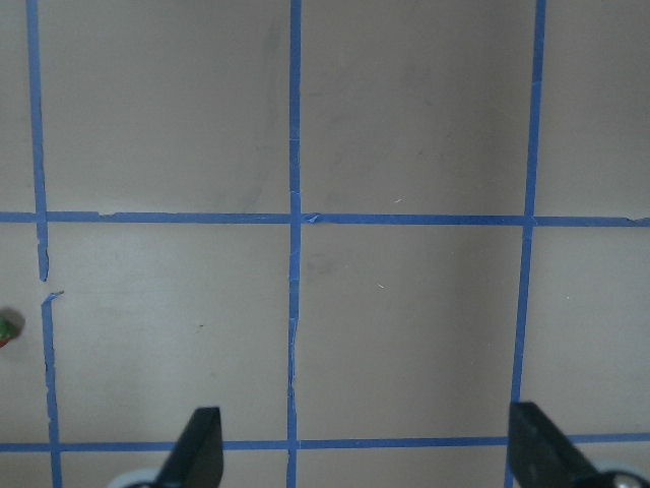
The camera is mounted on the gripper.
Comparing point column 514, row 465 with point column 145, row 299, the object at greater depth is point column 145, row 299.
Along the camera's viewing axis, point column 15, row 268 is 456 millimeters out.
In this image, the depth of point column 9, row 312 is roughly 461 millimeters.
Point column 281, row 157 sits 458 millimeters from the camera.
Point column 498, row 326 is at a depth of 492 millimeters.
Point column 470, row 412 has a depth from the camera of 503 millimeters.
